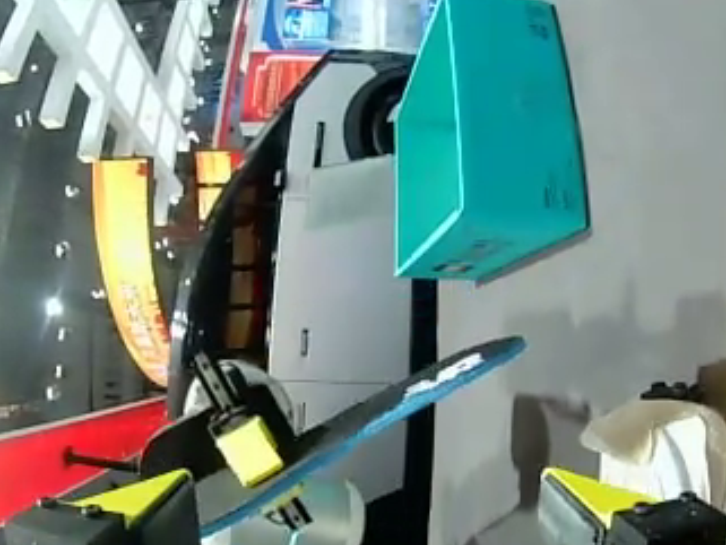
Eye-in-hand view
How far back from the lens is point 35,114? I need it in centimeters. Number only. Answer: 493
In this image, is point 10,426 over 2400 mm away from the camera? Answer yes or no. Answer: yes
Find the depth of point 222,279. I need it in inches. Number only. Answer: 108
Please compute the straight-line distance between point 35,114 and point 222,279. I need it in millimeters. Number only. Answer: 4603
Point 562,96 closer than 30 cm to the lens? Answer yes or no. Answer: no
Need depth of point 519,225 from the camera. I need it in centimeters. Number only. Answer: 46
